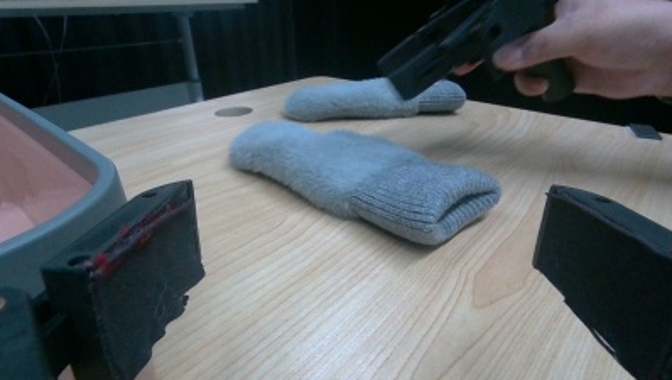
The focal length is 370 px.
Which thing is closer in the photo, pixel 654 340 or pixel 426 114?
pixel 654 340

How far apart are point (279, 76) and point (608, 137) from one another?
1.710 m

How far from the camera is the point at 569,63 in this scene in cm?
27.9

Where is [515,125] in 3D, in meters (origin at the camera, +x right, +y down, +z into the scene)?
(0.208, -0.074, 0.424)

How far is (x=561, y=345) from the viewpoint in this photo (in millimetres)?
157

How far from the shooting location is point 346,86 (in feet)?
1.478

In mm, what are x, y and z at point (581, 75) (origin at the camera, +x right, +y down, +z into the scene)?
(189, -88, 280)

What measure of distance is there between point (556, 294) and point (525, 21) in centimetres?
17.4

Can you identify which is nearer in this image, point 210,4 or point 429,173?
point 429,173

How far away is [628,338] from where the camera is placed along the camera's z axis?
7.1cm

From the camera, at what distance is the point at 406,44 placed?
0.303 metres

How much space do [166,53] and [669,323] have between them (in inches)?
73.46

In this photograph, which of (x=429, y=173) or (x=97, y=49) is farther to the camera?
(x=97, y=49)

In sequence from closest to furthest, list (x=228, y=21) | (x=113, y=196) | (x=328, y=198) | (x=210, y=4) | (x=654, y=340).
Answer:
(x=654, y=340) < (x=113, y=196) < (x=328, y=198) < (x=210, y=4) < (x=228, y=21)

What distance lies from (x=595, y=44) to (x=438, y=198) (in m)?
0.164

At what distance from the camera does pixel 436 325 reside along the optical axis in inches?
6.63

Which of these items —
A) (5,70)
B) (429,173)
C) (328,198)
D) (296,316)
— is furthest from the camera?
(5,70)

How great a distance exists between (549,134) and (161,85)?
5.582ft

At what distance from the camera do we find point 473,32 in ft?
0.779

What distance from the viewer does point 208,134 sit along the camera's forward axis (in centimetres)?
41.2

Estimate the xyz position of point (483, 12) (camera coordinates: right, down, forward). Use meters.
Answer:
(0.097, -0.117, 0.240)

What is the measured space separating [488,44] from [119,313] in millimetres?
253

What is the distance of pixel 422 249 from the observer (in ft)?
0.721
